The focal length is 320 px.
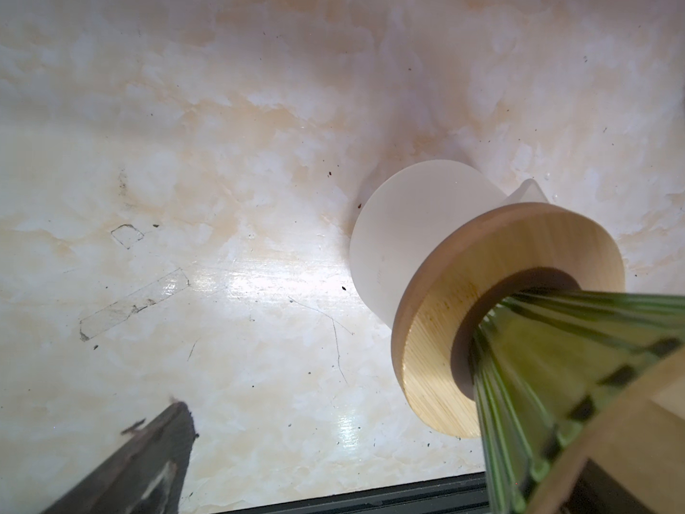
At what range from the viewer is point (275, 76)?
6.28 inches

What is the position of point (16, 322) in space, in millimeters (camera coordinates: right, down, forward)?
(-179, 33, 178)

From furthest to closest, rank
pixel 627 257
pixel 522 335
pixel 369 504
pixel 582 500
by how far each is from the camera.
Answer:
1. pixel 369 504
2. pixel 627 257
3. pixel 522 335
4. pixel 582 500

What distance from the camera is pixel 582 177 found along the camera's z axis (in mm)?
228

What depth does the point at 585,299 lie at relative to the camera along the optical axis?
91mm

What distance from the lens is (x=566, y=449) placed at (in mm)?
62

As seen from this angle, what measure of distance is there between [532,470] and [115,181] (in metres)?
0.197

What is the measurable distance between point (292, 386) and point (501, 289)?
174 millimetres

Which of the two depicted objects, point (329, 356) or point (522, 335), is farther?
point (329, 356)

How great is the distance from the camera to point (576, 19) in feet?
0.599

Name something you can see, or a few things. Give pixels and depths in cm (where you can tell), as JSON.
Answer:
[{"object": "round wooden collar", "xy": [440, 325], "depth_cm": 11.7}, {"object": "frosted white cup", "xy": [396, 235]}, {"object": "ribbed green glass dripper", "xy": [575, 355]}]

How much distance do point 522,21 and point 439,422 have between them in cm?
20.3

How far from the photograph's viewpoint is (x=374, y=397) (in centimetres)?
26.6

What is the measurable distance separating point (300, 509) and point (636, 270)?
35.5cm

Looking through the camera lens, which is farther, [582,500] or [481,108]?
[481,108]

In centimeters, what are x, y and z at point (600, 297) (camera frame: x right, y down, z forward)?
(7.2, 1.0, 9.0)

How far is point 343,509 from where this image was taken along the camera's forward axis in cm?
31.4

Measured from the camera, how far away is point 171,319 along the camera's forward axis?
19.8 cm
